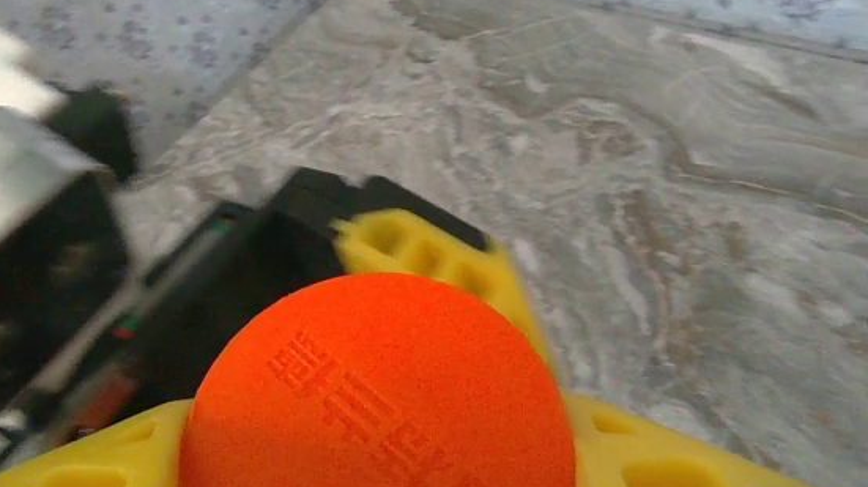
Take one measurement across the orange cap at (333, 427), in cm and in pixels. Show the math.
True span: about 4.8 cm
Endpoints: (186, 427), (567, 427)
Apparent span = 567 - 186 = 381 px
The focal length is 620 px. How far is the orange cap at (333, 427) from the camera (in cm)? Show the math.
Depth = focal length * true span / apparent span = 620 * 4.8 / 381 = 7.8 cm
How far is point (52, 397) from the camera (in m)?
0.135
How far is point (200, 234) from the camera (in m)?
0.164
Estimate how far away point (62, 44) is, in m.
0.659
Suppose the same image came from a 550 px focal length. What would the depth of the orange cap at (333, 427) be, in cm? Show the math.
Depth = focal length * true span / apparent span = 550 * 4.8 / 381 = 6.9 cm
